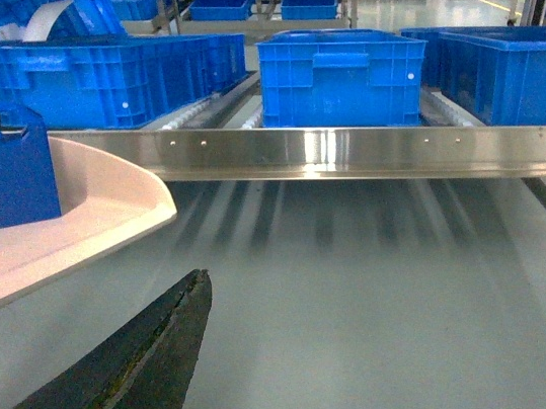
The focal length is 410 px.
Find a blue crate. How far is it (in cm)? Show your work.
Position in the image: (324, 78)
Edges: (261, 78), (419, 78)
Size in the image = 419 - 261 = 158 px
Actual size: about 28.7 cm
Distance = focal length * actual size / size in the image = 410 * 28.7 / 158 = 74.5 cm
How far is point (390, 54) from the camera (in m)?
0.727
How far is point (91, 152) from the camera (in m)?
0.324
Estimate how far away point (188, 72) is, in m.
1.019
